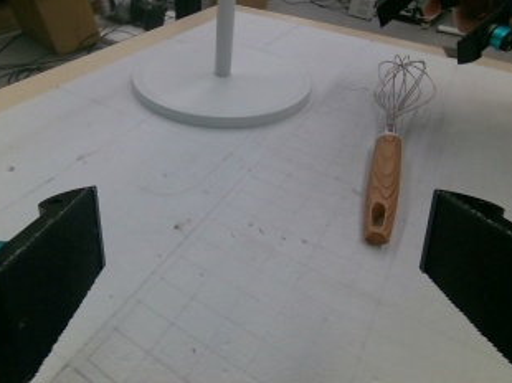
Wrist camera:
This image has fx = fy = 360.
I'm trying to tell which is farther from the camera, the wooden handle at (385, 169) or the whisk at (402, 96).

The whisk.

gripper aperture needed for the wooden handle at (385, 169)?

0.9 in.

